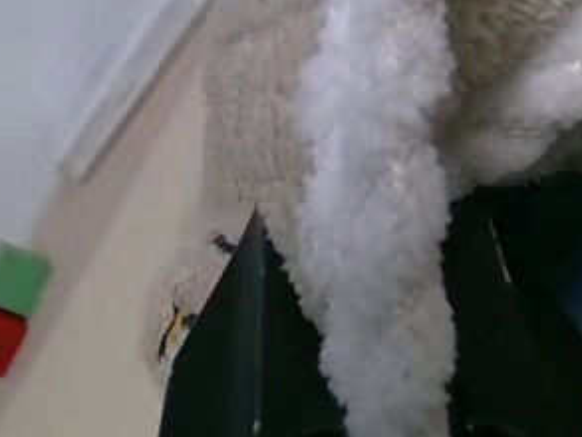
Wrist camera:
Between the spot at pixel [16, 378] and the spot at pixel [465, 294], what's the distance?
1: 531 millimeters 2: 785 millimeters
Answer: 1
Check whether the distance from the camera to the spot at pixel [275, 64] is below 200 millimeters.
1: No 2: Yes
Answer: 2
Which is nearest the camera out of the spot at pixel [144, 24] and the spot at pixel [555, 110]?
1: the spot at pixel [555, 110] 2: the spot at pixel [144, 24]
Answer: 1
Find the distance between the spot at pixel [219, 326] and the camera.
1: 34 millimeters 2: 67 millimeters
Answer: 2
Work out how far the spot at pixel [16, 378] is from the camera's viewpoint.
1: 255 millimeters 2: 119 millimeters 3: 546 millimeters 4: 1170 millimeters
Answer: 3
How far off is the spot at pixel [64, 145] from whoever took this picture?
1: 1028 millimeters 2: 639 millimeters
Answer: 2
I'd like the distance from the camera to the spot at pixel [465, 294].
1: 129 millimeters 2: 249 millimeters 3: 481 millimeters 4: 67 millimeters
Answer: 4
